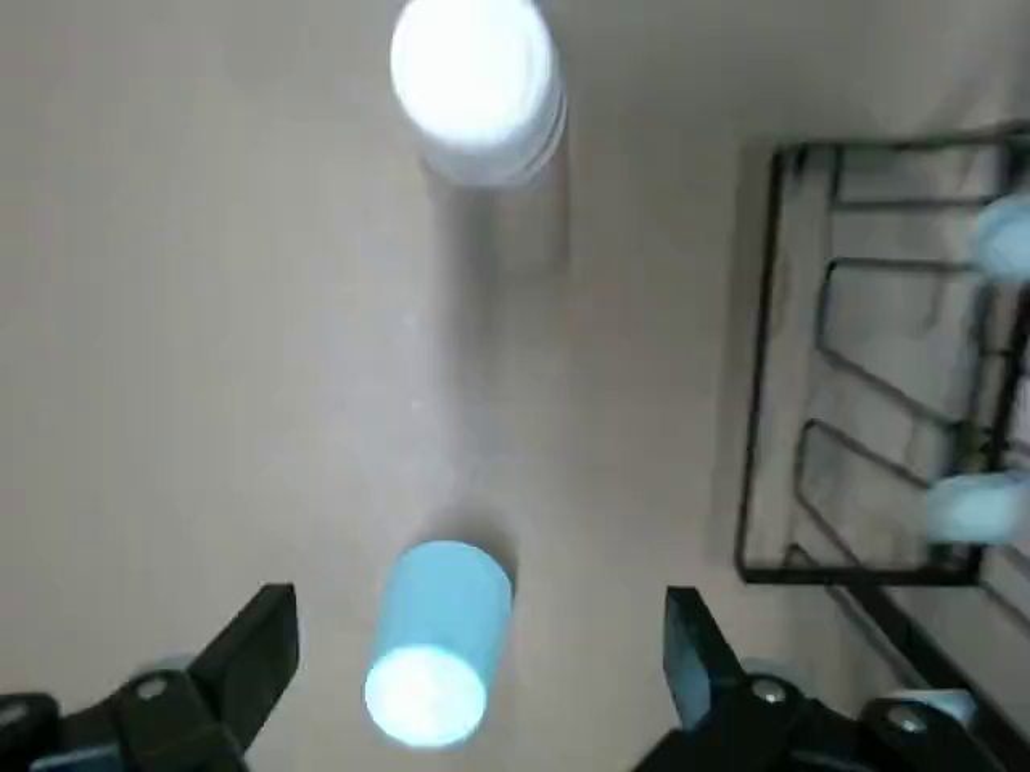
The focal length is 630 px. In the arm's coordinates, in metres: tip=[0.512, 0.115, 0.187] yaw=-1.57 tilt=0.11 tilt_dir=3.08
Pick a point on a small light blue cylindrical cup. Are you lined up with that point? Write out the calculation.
Small light blue cylindrical cup: at (435, 636)
Going straight down, the gripper lands at: (510, 408)
Gap right in the image ≈ -0.034 m
Gap up in the image ≈ -0.091 m
Image right, in the arm's axes = (cos(yaw), sin(yaw)) = (cos(-1.57), sin(-1.57)) = (0.001, -1.000)
Image up, in the arm's axes = (-sin(yaw), cos(yaw)) = (1.000, 0.001)
Move = gap right * image right + gap up * image up = -0.034 * (0.001, -1.000) + (-0.091) * (1.000, 0.001) = (-0.091, 0.034) m
New position = tip + move = (0.512, 0.115) + (-0.091, 0.034) = (0.421, 0.149) m
Distance to move = sqrt((-0.091)^2 + 0.034^2) = 0.097 m
Lined up (within 0.02 m)? 0.097 >= 0.02, so no
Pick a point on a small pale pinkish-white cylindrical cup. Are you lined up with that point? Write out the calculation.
Small pale pinkish-white cylindrical cup: at (477, 78)
Going straight down, the gripper lands at: (510, 408)
Gap right in the image ≈ -0.007 m
Gap up in the image ≈ 0.143 m
Image right, in the arm's axes = (cos(yaw), sin(yaw)) = (cos(-1.57), sin(-1.57)) = (0.001, -1.000)
Image up, in the arm's axes = (-sin(yaw), cos(yaw)) = (1.000, 0.001)
Move = gap right * image right + gap up * image up = -0.007 * (0.001, -1.000) + 0.143 * (1.000, 0.001) = (0.143, 0.007) m
New position = tip + move = (0.512, 0.115) + (0.143, 0.007) = (0.655, 0.122) m
Distance to move = sqrt(0.143^2 + 0.007^2) = 0.143 m
Lined up (within 0.02 m)? 0.143 >= 0.02, so no
